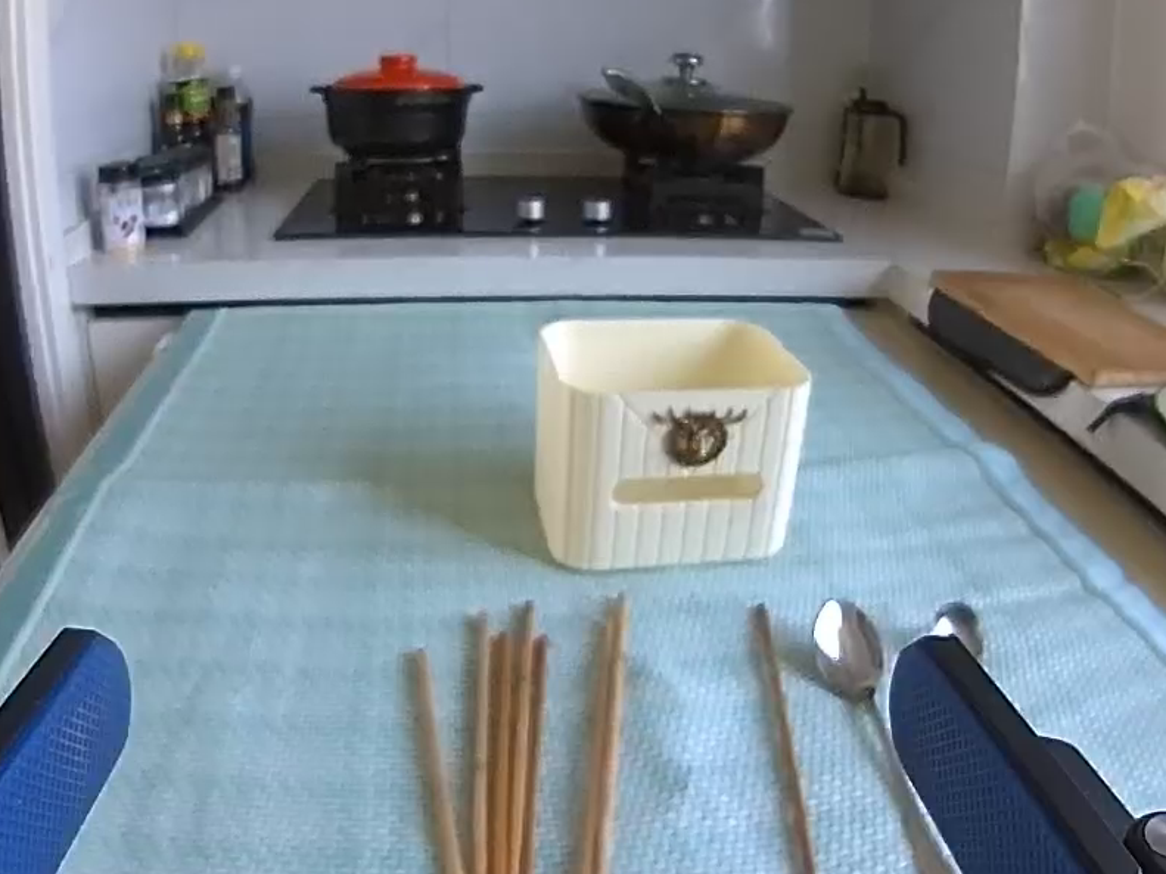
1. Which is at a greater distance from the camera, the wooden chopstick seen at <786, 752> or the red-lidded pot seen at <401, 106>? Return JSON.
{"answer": "red-lidded pot"}
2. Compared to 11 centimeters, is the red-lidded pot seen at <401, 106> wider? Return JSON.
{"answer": true}
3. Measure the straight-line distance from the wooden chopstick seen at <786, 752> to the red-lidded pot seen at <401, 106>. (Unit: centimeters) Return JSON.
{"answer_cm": 101.6}
